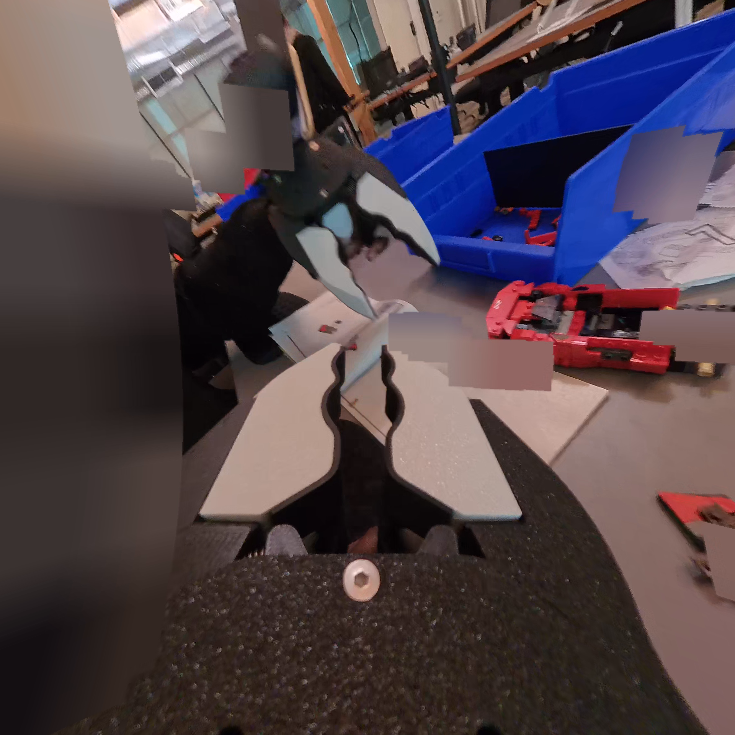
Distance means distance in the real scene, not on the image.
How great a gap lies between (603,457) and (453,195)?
0.350 metres

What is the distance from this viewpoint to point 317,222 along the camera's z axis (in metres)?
0.265

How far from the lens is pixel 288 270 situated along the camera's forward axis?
0.387 meters

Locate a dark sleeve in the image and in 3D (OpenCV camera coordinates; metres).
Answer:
[231, 278], at (-0.163, -0.106, 0.367)

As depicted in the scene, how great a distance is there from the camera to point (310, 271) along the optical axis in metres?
0.252

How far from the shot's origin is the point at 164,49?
4430mm

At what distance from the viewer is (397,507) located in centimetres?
7.5

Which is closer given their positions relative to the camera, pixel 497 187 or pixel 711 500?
pixel 711 500

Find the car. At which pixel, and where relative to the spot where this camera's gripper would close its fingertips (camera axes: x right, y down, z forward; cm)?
(577, 330), offset (15.7, -1.8, 8.4)

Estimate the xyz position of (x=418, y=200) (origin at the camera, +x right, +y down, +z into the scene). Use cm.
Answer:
(6.2, -20.4, 37.8)

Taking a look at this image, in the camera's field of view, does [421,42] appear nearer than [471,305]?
No

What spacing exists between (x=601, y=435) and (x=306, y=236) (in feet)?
0.827

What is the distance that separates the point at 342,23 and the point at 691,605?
6972 mm

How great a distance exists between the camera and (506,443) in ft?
0.260

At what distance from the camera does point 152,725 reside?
3.7 cm

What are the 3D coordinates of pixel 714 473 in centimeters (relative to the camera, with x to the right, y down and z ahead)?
(17.3, 5.3, 15.3)

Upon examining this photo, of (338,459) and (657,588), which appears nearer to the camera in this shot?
(338,459)

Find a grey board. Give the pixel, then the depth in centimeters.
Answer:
(557, 405), 21.0 centimeters

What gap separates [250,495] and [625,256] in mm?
347

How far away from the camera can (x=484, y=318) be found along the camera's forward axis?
30.2cm

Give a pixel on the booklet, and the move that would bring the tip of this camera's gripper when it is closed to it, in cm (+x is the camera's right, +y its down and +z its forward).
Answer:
(318, 322), offset (-6.8, -5.4, 29.4)
